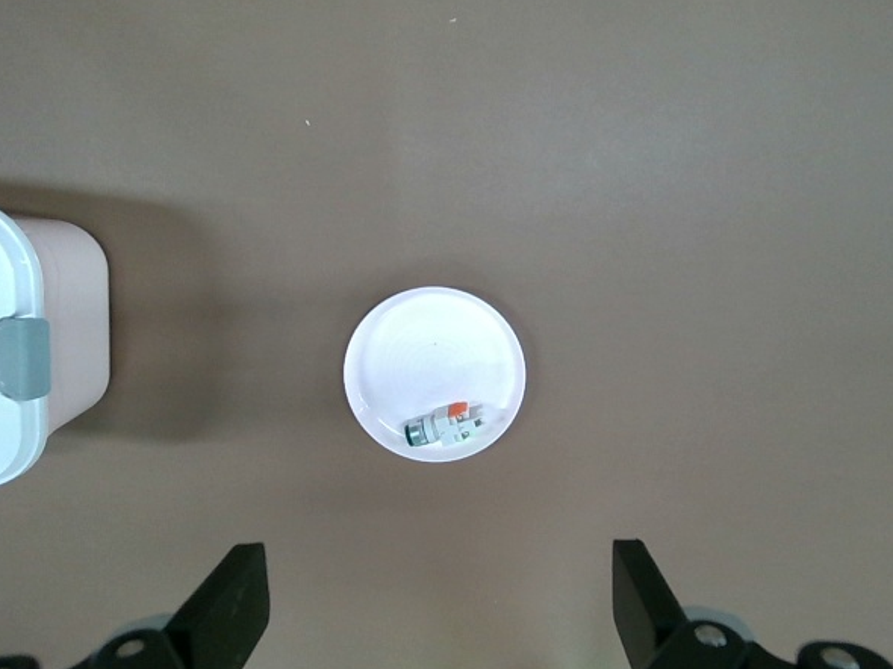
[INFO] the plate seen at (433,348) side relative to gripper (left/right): Left
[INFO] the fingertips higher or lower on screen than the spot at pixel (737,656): Higher
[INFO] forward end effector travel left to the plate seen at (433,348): 44cm
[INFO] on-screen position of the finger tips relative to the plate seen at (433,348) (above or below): Below
